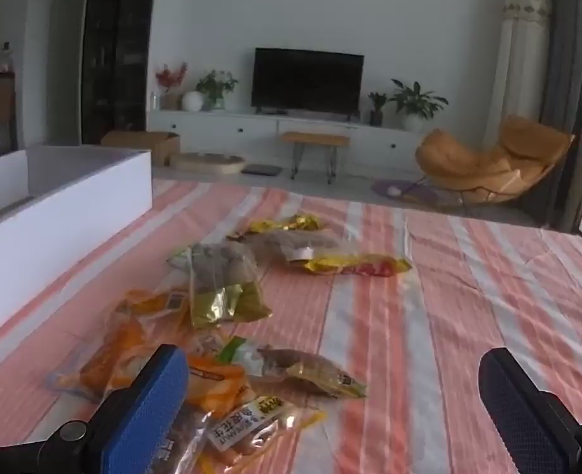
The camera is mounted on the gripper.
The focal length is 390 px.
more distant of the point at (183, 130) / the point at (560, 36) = point at (183, 130)
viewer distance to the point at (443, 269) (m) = 0.49
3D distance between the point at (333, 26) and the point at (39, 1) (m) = 3.38
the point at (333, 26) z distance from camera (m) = 2.74
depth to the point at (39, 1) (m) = 3.14
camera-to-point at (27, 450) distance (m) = 0.06
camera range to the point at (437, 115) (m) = 2.78
